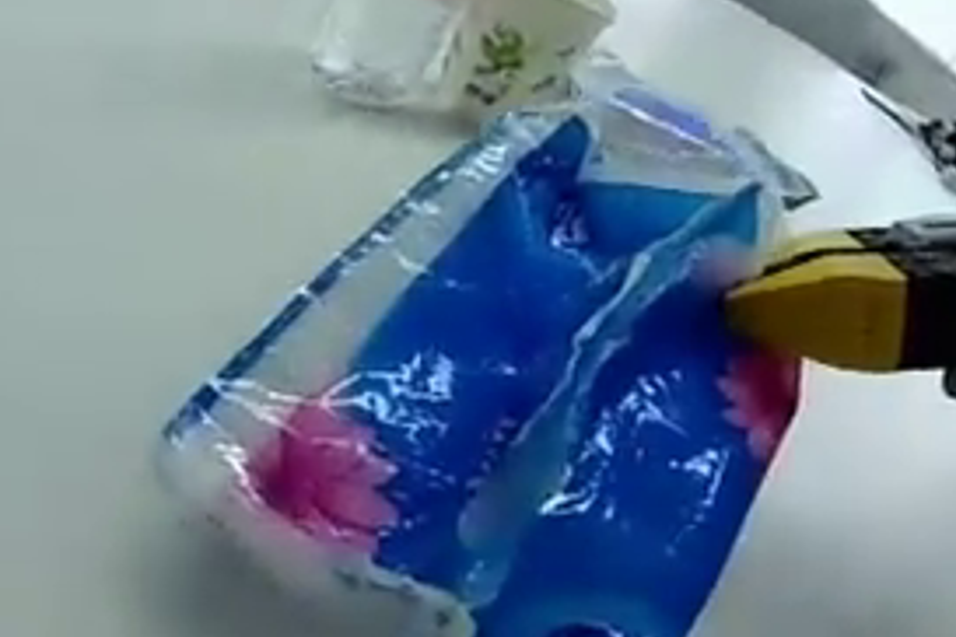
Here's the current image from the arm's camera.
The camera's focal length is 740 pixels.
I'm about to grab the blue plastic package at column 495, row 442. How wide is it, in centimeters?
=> 10.3 centimeters.
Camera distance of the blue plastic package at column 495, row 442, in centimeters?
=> 13.4 centimeters.
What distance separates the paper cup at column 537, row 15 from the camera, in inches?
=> 12.0 inches.
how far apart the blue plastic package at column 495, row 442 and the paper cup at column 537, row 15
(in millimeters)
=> 243 millimeters.
